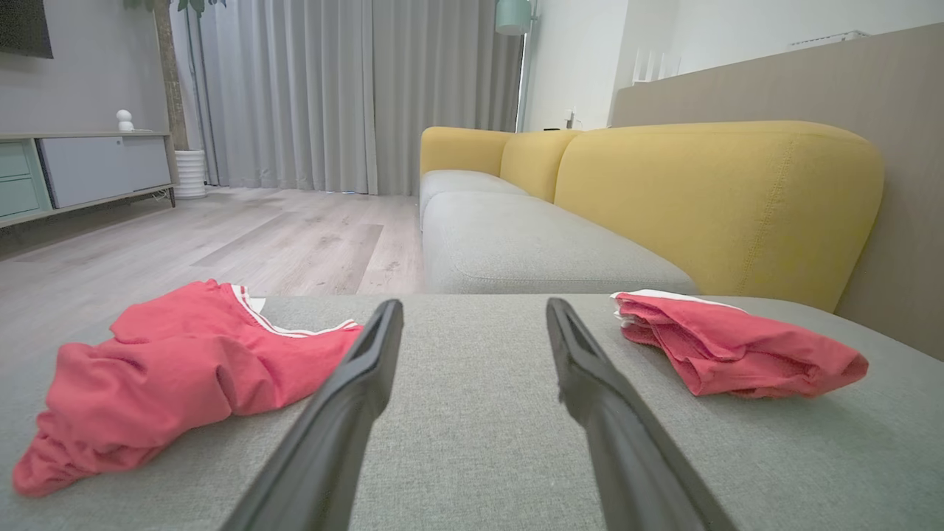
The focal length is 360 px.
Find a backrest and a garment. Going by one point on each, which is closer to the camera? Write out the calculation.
Backrest: pixel (745, 198), depth ≈ 73.0 cm
Garment: pixel (745, 355), depth ≈ 29.4 cm
Depths: 29.4 < 73.0
Answer: garment
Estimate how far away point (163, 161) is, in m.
2.315
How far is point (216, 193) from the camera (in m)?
3.011
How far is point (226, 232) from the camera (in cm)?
199.8
